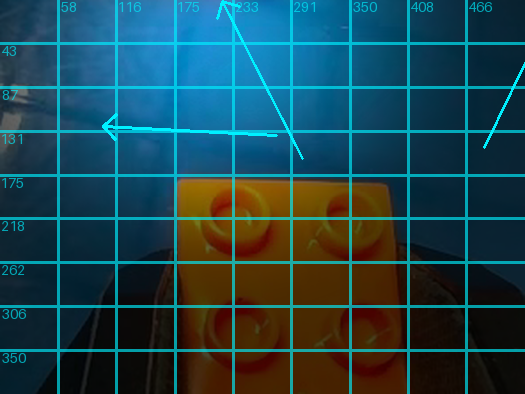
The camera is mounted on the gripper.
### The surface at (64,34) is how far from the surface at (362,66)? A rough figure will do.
0.05 m

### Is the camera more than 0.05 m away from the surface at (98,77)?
Yes

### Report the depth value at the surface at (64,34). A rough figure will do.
0.11 m

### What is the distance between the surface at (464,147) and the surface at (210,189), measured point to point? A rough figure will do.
0.05 m

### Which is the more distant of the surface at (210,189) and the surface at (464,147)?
The surface at (464,147)

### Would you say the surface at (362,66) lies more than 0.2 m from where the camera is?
No

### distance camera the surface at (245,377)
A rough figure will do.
0.09 m

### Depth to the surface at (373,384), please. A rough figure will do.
0.09 m

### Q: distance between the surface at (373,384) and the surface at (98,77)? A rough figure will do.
0.06 m

